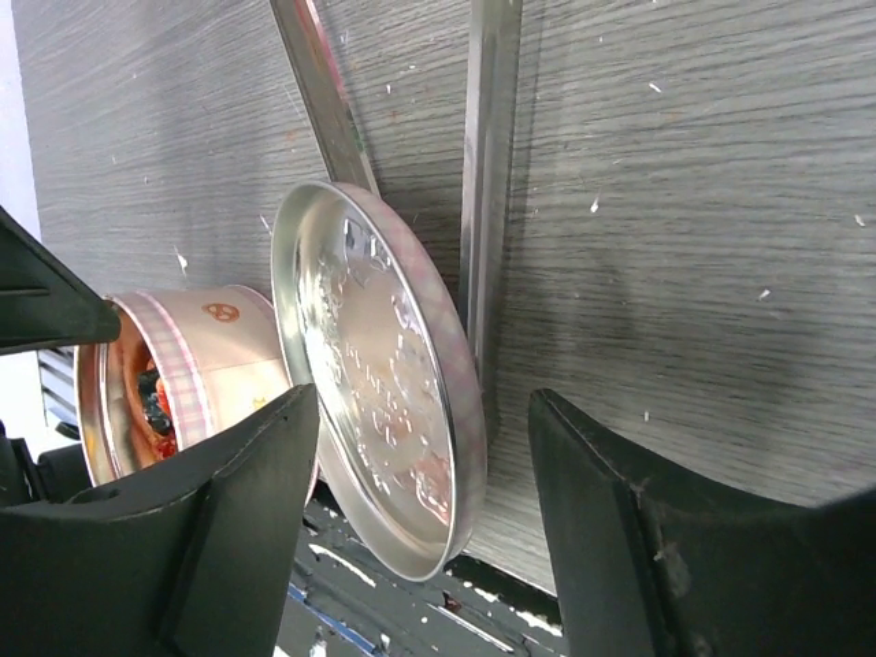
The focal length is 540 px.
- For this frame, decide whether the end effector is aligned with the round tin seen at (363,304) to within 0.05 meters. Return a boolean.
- True
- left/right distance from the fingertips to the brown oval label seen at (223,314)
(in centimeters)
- Best guess: 9.4 centimeters left.
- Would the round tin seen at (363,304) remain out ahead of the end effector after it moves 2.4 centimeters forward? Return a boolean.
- True
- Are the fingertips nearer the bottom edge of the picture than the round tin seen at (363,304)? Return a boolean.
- True.
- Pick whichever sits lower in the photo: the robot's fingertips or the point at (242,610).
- In the photo, the point at (242,610) appears lower than the robot's fingertips.
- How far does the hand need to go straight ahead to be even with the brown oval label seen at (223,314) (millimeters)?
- I'd say 85 millimeters.
